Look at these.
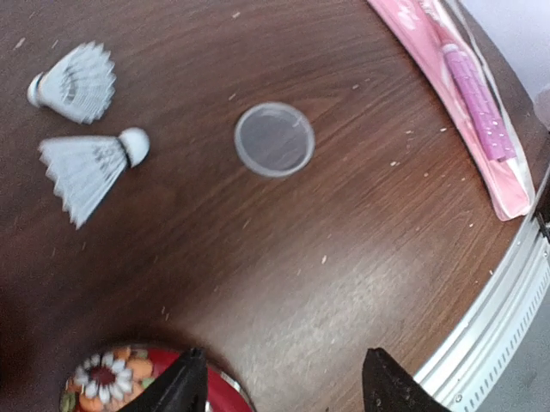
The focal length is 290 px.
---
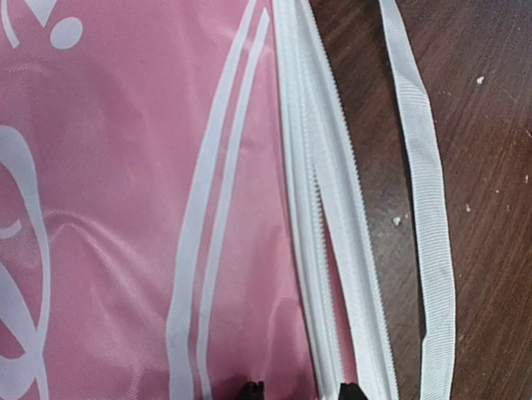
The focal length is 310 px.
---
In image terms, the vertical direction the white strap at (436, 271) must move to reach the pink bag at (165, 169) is up.
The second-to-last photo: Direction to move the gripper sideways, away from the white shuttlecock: right.
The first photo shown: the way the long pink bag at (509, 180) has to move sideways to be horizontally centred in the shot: left.
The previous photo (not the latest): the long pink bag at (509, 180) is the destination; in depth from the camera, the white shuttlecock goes farther
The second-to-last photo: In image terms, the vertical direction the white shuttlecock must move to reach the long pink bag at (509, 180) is down.
